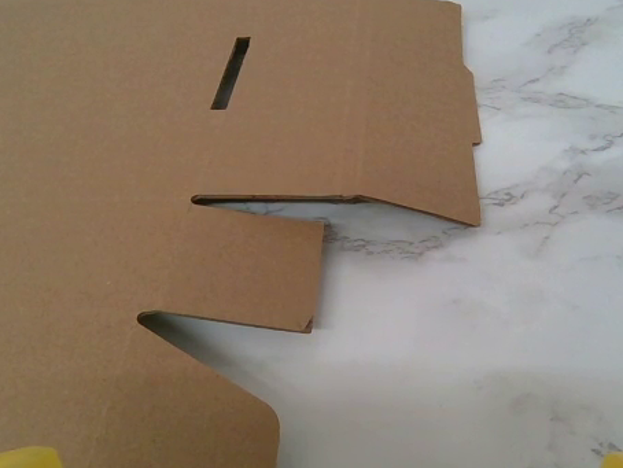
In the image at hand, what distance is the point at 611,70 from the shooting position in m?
0.257

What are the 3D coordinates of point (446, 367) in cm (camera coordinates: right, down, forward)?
(4.2, 4.1, 16.5)

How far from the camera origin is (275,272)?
0.590 feet

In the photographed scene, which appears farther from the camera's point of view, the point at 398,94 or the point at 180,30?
the point at 180,30

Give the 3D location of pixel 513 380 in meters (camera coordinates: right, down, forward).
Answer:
(0.061, 0.045, 0.159)

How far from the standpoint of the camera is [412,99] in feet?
0.775

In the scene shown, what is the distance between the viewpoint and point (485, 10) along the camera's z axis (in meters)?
0.303

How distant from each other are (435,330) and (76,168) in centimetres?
15.6

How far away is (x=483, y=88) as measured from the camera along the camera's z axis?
10.10 inches

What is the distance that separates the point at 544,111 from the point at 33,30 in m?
0.270

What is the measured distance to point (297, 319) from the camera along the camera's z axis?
16.9 centimetres

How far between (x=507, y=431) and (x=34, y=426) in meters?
0.134

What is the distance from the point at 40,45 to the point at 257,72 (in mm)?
128

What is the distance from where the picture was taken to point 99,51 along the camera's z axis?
282mm

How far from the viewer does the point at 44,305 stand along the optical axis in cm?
17.8

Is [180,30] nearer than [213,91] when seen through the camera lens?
No

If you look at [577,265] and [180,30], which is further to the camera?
[180,30]

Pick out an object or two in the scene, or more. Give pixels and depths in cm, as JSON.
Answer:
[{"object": "narrow slit", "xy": [232, 73], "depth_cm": 26.2}, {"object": "paper box", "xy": [67, 210], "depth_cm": 20.7}]
